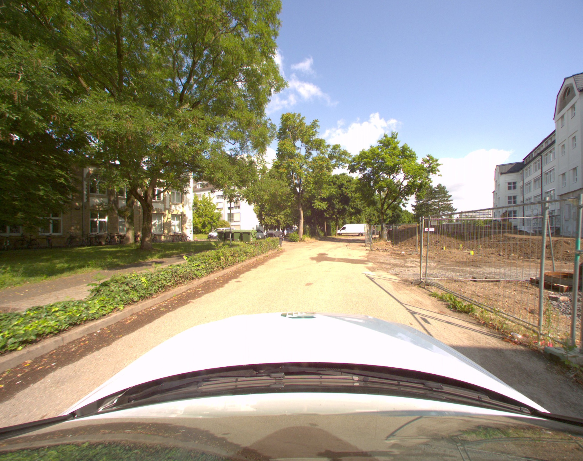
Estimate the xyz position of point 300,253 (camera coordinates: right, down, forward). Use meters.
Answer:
(0.35, 1.69, 15.48)

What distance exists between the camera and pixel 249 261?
1002cm

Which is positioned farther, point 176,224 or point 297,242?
point 176,224

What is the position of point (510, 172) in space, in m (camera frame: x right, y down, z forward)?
(60.27, -15.64, 61.16)

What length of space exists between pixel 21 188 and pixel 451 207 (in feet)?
278

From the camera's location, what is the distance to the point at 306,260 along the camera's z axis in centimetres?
1160

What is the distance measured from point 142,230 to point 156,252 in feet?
46.2

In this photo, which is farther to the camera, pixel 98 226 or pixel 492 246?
pixel 98 226

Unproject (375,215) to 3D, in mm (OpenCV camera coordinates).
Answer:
(25351, -4424, 69344)

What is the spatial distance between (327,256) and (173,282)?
981 centimetres

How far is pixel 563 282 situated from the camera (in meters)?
5.53

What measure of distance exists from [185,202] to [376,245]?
75.8 ft

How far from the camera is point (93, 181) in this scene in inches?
794

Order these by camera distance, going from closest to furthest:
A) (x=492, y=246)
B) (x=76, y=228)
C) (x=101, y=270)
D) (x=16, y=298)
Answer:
(x=16, y=298), (x=101, y=270), (x=492, y=246), (x=76, y=228)

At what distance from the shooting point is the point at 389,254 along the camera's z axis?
1420 centimetres

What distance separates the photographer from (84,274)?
7027mm

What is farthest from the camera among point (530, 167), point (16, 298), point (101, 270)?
point (530, 167)

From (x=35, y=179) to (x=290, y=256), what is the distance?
12010 mm

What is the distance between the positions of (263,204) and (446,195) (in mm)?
77928

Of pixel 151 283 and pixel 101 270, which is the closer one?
pixel 151 283

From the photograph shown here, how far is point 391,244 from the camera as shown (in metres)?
22.0

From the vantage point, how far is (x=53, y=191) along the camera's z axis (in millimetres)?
10260

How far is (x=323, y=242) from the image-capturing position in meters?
27.1
